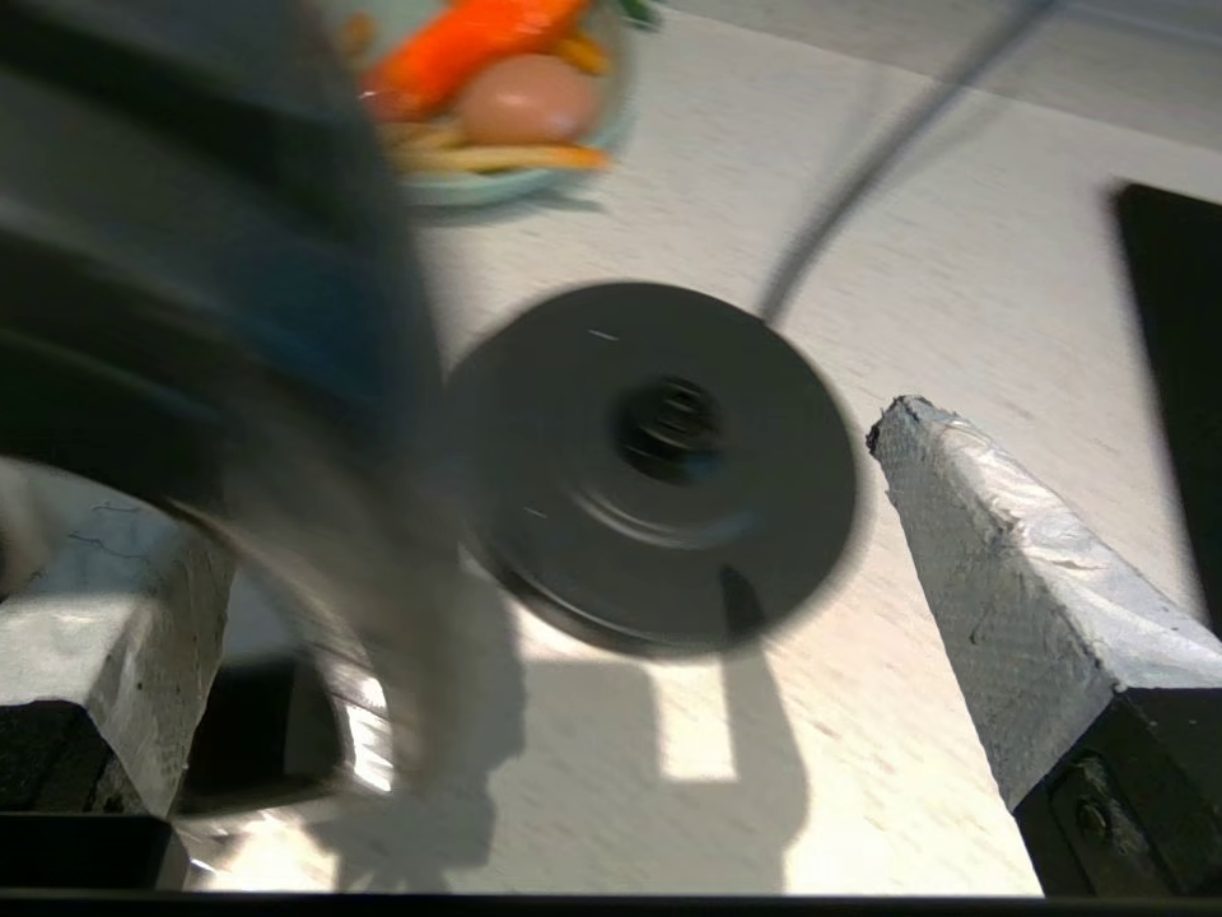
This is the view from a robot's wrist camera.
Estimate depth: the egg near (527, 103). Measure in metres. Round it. Depth: 0.33 metres.
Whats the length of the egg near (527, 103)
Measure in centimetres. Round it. It comes to about 6 centimetres.
